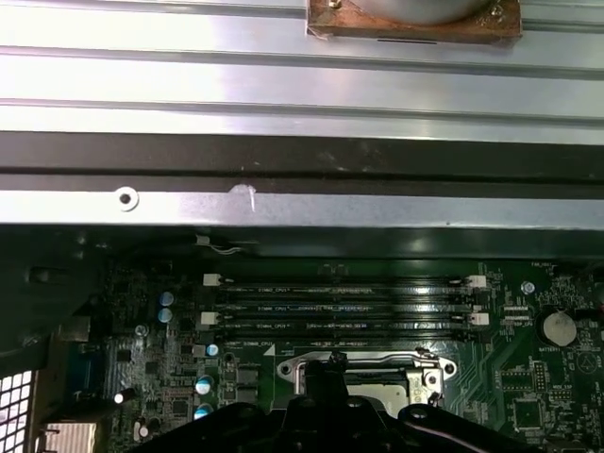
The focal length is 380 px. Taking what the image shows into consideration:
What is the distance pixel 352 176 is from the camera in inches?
2.99

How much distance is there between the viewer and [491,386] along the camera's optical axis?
21.6 centimetres

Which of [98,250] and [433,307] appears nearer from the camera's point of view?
[98,250]

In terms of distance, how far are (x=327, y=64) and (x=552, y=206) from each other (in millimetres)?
224

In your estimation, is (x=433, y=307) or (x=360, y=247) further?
(x=433, y=307)

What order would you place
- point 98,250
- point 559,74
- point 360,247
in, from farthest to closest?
point 559,74 → point 360,247 → point 98,250

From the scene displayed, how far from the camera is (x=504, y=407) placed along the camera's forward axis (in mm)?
215

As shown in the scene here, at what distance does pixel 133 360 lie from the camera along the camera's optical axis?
8.27 inches

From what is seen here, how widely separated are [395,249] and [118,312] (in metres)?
0.161

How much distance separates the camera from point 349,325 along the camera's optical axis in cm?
21.7

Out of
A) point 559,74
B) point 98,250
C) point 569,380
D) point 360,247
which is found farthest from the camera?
point 559,74

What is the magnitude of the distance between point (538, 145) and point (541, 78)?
0.250 metres

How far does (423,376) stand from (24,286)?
0.195 meters

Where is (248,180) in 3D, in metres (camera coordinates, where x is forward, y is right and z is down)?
(0.076, -0.011, -0.010)

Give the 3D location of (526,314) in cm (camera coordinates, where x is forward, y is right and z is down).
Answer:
(22.5, 13.7, 5.0)

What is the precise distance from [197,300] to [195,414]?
6.1 centimetres

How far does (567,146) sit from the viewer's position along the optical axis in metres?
0.078

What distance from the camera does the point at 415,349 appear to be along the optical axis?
0.709ft

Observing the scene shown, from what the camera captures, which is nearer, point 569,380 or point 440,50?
point 569,380

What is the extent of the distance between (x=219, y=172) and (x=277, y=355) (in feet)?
0.532

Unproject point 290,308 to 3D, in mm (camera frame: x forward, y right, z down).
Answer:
(218, -6, 44)

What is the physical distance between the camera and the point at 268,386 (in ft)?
0.691

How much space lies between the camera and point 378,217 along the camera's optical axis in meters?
0.076
